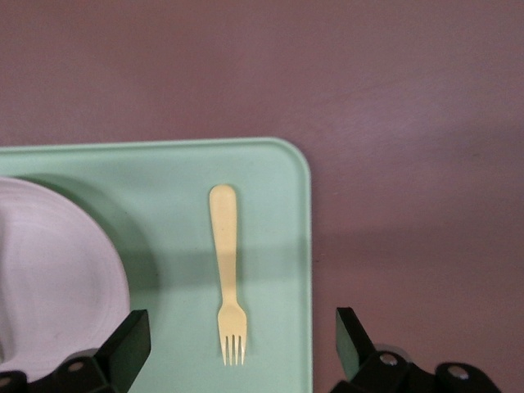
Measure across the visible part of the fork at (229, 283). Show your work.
Real size ≈ 16.3 cm
Edges: (222, 184), (235, 364)
Apparent size = √((235 - 222)² + (364 - 184)²) = 180 px
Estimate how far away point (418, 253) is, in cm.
27.7
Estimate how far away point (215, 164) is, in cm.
25.8
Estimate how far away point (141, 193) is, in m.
0.261
